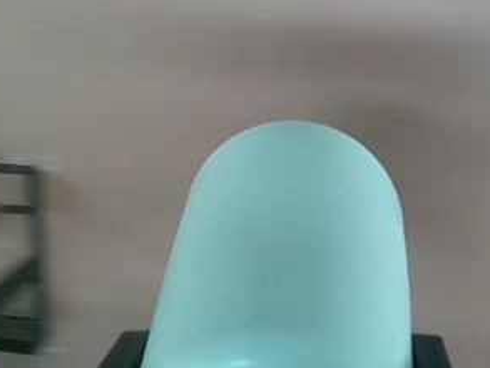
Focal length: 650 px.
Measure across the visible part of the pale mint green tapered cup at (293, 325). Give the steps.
True size ≈ 5.8 cm
Opposite edges: (153, 325), (410, 325)
Size in the image = 410 - 153 = 257 px
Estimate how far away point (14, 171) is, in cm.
41.2
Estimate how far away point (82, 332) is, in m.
0.442
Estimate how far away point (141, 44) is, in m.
0.389
